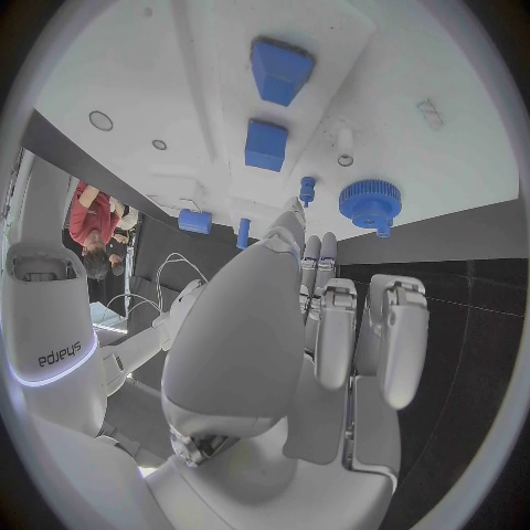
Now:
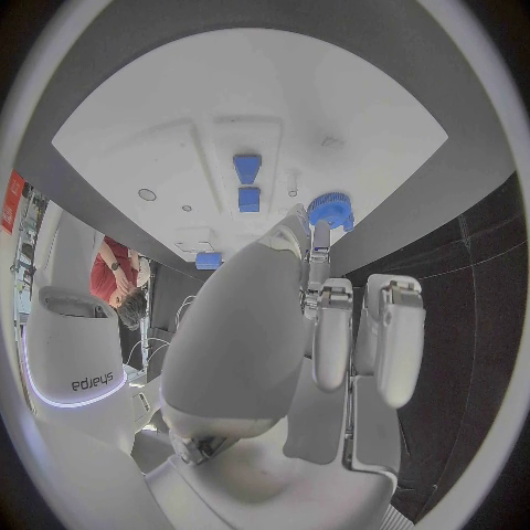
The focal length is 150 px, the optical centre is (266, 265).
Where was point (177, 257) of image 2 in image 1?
[158, 209]
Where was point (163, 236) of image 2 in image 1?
[137, 184]
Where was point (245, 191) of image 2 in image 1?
[261, 128]
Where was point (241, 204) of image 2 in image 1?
[250, 150]
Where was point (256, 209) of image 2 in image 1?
[275, 165]
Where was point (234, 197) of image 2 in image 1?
[239, 135]
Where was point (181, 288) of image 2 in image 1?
[167, 239]
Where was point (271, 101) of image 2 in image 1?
out of view
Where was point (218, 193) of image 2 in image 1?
[211, 126]
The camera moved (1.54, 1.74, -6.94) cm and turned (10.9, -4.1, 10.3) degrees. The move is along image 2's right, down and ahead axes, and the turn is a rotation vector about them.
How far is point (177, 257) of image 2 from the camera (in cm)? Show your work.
Same point in image 1: (158, 209)
Lens distortion: too large to triangulate
Estimated depth ≈ 42.0 cm
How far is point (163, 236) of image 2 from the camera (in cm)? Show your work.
Same point in image 1: (137, 184)
Lens distortion: too large to triangulate
Estimated depth ≈ 25.4 cm
